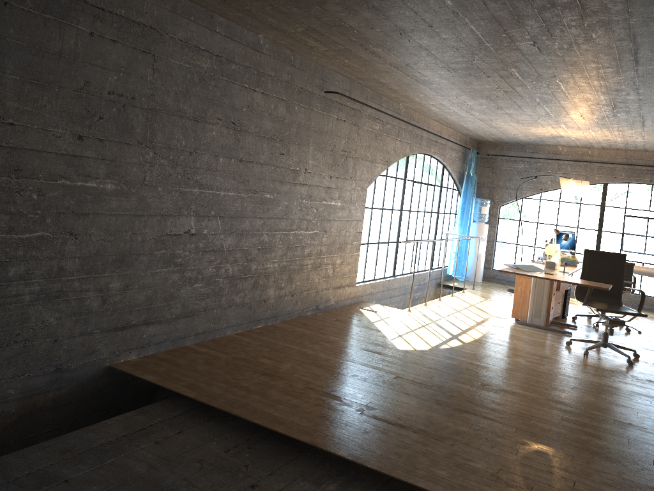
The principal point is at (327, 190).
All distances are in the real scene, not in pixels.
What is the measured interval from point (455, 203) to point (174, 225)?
24.5m

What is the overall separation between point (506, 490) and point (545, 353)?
3008mm

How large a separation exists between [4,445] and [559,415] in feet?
11.1

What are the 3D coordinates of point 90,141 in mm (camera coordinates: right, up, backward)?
(-1429, 296, -3405)

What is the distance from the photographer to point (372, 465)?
9.03ft

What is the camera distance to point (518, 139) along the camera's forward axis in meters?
9.46

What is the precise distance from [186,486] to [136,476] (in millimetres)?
236

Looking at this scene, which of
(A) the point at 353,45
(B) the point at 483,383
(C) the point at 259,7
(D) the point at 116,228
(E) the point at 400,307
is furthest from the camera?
(E) the point at 400,307

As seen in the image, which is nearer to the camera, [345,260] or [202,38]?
[202,38]

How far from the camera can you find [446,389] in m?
4.01

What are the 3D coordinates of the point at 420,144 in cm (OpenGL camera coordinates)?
(133, 66, -802)

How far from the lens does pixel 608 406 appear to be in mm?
4055

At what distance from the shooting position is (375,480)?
2765 millimetres

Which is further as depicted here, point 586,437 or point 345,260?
point 345,260

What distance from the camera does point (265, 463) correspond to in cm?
281

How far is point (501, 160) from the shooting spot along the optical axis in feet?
33.5

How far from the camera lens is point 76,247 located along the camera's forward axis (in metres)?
3.40

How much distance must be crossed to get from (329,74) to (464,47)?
5.61ft

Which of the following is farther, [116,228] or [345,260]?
[345,260]

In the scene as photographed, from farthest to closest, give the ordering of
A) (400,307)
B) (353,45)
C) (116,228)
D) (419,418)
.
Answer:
(400,307)
(353,45)
(116,228)
(419,418)

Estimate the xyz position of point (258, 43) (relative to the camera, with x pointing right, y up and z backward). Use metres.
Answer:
(-0.57, 1.22, -4.68)

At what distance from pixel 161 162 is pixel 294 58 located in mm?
1801

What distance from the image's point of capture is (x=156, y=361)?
3.87 metres
